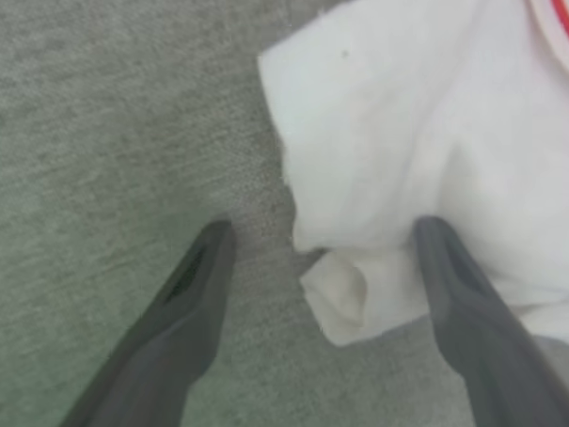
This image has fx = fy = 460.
The spot at (278, 240) — depth?
10.1 cm or so.
Estimate depth: the spot at (366, 234).
Close to 9.6 cm.
Next, the distance between the spot at (122, 90) and the spot at (278, 240).
Straight line: 4.3 cm.
Can you estimate how far the spot at (308, 412) is from the spot at (361, 283)?
Close to 3.6 cm.
What's the z-distance of the spot at (202, 164) from the camera?
9.6 cm from the camera.
